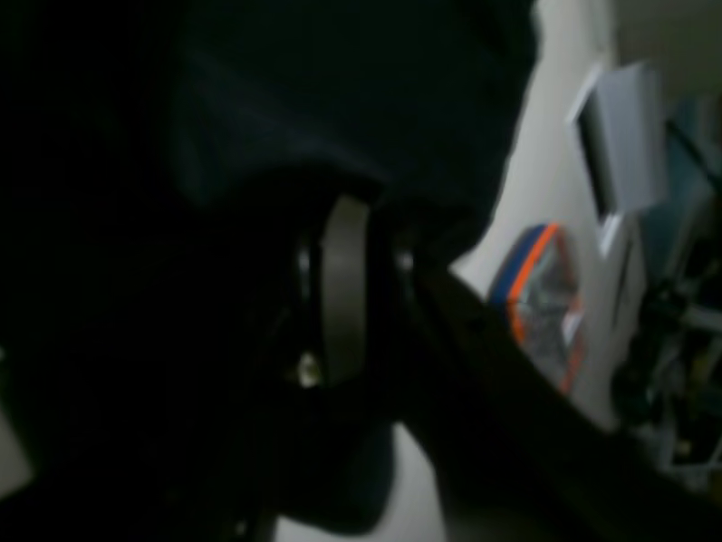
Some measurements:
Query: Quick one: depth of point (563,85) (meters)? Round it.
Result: 0.47 m
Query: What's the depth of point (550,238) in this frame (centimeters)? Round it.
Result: 44 cm
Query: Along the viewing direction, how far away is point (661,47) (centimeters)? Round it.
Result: 53 cm
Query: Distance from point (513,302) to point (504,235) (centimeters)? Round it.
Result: 6 cm
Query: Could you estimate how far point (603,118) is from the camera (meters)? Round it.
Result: 0.53 m
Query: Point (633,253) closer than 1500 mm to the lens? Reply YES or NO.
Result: YES
